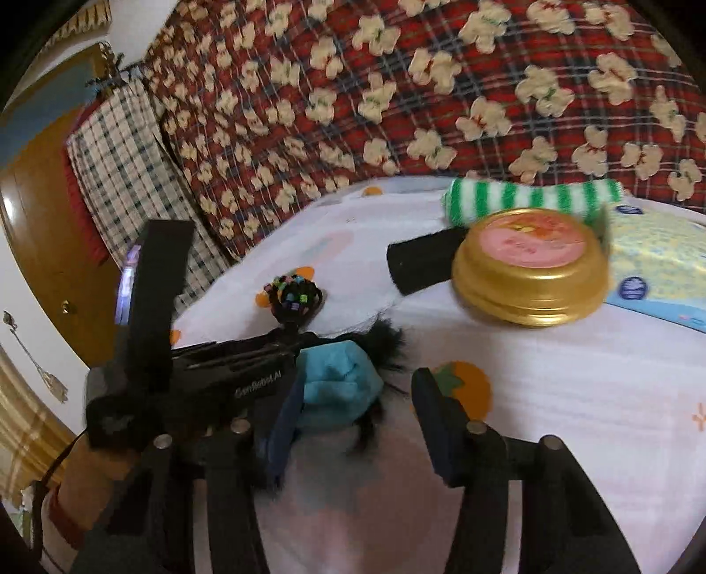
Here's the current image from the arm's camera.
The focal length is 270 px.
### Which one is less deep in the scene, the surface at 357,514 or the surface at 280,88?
The surface at 357,514.

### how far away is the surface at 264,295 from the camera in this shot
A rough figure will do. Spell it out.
Three hundred forty millimetres.

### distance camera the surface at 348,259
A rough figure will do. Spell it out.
Three hundred thirty-three millimetres.

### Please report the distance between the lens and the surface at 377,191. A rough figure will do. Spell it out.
Four hundred eighty-three millimetres.

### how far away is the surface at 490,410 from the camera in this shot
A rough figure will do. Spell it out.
One hundred thirty-two millimetres.

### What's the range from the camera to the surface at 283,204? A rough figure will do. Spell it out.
Six hundred eighty-two millimetres.

